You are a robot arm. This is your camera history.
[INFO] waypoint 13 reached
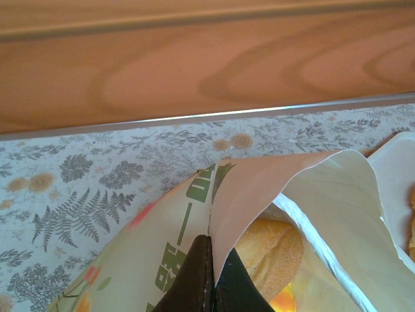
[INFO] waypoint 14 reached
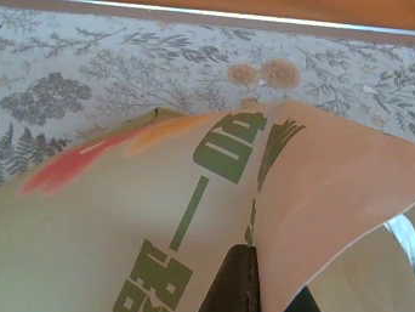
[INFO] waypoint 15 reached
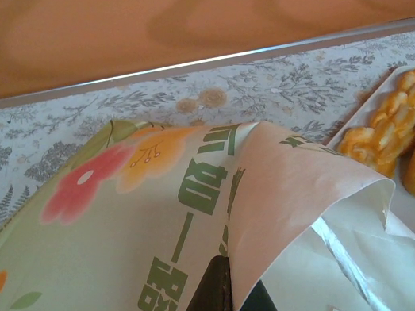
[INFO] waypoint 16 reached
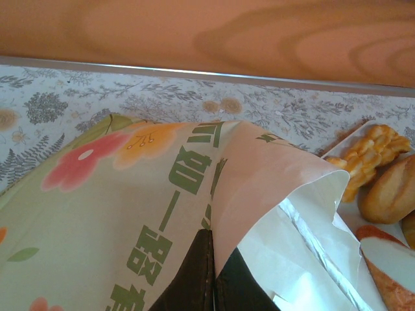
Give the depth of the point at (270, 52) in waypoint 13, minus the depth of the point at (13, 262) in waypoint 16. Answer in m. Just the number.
0.276
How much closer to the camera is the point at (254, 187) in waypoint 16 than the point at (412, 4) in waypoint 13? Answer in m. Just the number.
0.369
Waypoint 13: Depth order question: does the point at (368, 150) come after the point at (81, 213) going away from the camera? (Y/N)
Y
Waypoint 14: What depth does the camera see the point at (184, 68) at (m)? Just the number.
0.463
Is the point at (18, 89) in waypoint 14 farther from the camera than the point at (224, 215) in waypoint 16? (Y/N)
Y
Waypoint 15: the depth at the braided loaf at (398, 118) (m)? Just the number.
0.380
